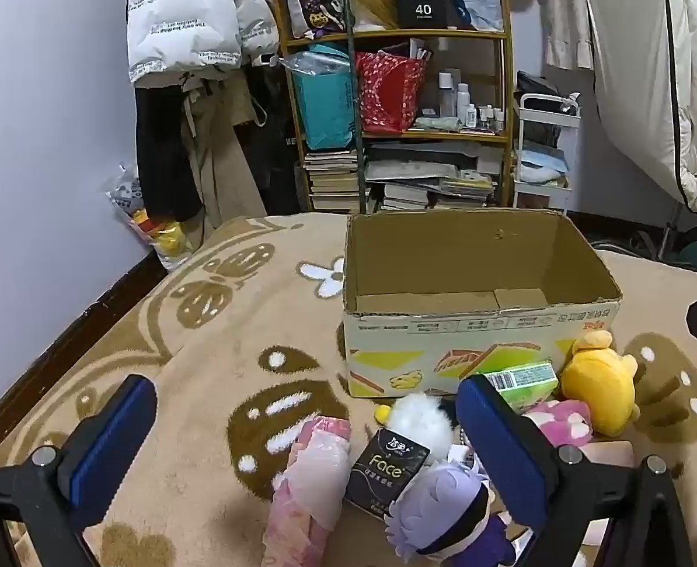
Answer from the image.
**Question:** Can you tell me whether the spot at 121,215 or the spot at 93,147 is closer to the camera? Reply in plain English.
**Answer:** Going with the spot at 93,147.

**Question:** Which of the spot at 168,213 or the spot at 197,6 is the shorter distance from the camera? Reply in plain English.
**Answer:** Going with the spot at 197,6.

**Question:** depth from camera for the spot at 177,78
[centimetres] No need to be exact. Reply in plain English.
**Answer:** 74cm, roughly.

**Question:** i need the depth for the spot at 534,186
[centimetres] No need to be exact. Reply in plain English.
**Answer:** It's about 98cm away.

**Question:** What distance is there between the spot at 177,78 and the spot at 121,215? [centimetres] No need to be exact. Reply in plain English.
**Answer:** About 57cm apart.

